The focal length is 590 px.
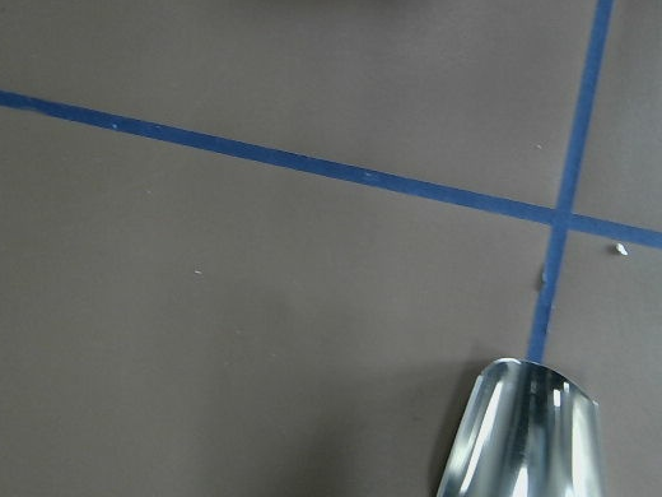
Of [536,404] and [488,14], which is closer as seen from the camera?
[536,404]

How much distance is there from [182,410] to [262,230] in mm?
122

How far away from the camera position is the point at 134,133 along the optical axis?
0.383 meters

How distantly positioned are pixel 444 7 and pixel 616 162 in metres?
0.147

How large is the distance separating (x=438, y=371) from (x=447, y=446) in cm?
4.6

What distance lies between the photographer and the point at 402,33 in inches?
14.76

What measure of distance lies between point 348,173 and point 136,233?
0.139m

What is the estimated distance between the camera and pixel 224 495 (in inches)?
14.41

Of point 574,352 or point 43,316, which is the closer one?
point 574,352

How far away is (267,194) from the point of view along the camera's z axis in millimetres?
375

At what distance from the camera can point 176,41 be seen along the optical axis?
0.384m

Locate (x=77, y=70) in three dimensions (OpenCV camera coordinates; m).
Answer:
(-0.164, -0.115, 0.388)

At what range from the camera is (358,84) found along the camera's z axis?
0.375 m

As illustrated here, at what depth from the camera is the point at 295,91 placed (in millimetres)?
378

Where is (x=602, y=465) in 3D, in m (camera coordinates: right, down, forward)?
(0.165, 0.132, 0.353)

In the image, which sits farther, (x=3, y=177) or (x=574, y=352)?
(x=3, y=177)

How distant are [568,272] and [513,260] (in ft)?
0.113

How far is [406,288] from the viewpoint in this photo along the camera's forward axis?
0.366 meters

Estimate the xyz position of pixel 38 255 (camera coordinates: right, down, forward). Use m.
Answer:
(-0.185, 0.004, 0.383)

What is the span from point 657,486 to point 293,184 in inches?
11.41

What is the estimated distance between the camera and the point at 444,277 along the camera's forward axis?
365mm
